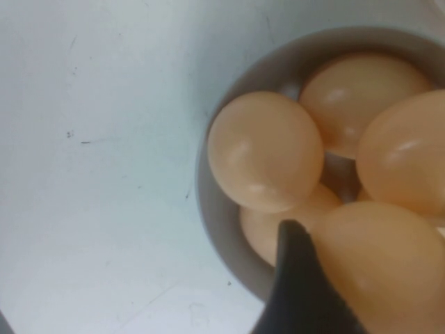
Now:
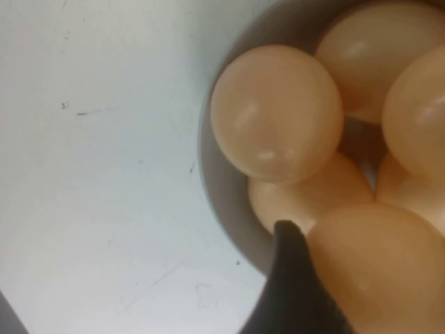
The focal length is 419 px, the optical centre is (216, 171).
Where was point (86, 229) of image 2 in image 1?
[86, 251]
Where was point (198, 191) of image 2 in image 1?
[193, 215]
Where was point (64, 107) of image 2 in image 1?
[69, 136]
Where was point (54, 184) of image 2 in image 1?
[57, 208]
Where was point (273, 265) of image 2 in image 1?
on the gripper
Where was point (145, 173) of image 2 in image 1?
[144, 198]
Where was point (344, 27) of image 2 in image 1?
[324, 77]
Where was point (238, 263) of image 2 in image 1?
[229, 283]
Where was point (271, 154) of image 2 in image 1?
[261, 186]
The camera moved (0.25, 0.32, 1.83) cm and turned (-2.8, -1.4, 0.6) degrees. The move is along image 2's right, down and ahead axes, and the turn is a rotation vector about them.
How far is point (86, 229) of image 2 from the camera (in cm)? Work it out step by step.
In image 1: (86, 251)
Lens distortion: small
Corrected for the turn = (86, 251) rotated by (2.8, 1.4, -0.6) degrees = (99, 231)
Parallax in x = 99 − 86 = 13 px
Pixels from centre = 99 − 216 = -117 px
Depth = (focal length × move right − pixels from centre × move ahead) ÷ parallax = (419 × 0.25 − (-117) × 1.83) ÷ 13 = (104.75 − (-214.11)) ÷ 13 = 318.86 ÷ 13 = 24.5 cm
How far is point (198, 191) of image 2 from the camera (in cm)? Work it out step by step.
In image 1: (193, 215)
Lens distortion: small
Corrected for the turn = (193, 215) rotated by (2.8, 1.4, -0.6) degrees = (204, 195)
Parallax in x = 204 − 198 = 6 px, too small to triangulate
Depth by eye ≈ 21.9 cm
